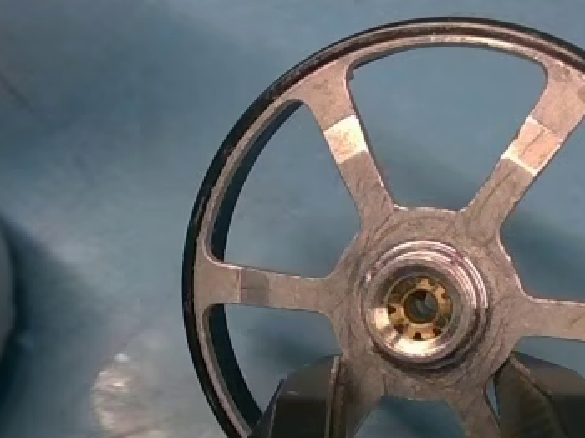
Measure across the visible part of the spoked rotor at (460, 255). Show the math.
Physical span ≈ 5.4 cm
Opposite edges: (433, 398), (505, 24)
Span in the image = sqrt((505 - 433)^2 + (398 - 24)^2) = 381 px
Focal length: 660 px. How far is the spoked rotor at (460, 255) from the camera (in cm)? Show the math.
Depth = focal length * physical span / span in the image = 660 * 5.4 / 381 = 9.4 cm
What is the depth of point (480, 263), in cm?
9.3
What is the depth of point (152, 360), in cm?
14.3
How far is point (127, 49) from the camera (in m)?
0.182
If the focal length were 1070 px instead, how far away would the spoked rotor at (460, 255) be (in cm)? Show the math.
Depth = focal length * physical span / span in the image = 1070 * 5.4 / 381 = 15.2 cm
